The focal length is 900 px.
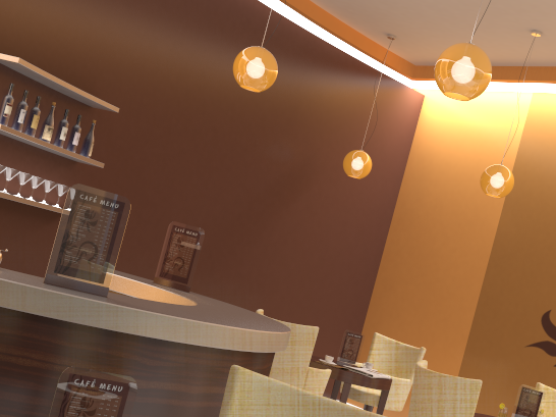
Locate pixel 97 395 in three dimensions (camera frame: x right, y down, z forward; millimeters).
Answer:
(-472, 488, 2374)

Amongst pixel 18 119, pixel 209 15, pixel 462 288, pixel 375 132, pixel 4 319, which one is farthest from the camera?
pixel 375 132

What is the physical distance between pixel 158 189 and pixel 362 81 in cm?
294

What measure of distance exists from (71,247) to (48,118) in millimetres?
3240

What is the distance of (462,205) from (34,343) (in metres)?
7.01

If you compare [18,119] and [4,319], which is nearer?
[4,319]

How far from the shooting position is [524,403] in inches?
270

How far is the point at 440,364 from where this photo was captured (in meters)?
9.45

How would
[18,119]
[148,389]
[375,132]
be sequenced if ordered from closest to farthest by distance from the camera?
[148,389]
[18,119]
[375,132]

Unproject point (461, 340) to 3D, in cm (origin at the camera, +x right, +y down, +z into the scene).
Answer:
(193, 138, 933)

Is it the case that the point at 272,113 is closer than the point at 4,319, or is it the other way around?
the point at 4,319

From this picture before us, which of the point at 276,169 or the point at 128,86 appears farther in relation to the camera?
the point at 276,169

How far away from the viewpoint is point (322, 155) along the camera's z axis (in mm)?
9691

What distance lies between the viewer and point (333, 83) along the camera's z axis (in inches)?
381

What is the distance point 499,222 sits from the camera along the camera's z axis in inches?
368

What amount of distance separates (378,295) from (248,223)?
82.8 inches

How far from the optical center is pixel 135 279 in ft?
18.5

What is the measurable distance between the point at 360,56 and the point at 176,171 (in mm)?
2848

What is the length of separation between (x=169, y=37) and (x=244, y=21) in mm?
993

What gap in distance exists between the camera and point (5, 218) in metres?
6.69

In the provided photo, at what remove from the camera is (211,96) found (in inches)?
334

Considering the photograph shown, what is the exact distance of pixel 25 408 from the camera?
3.41 metres

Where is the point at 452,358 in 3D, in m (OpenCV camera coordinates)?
(1.84, 1.58, 9.35)
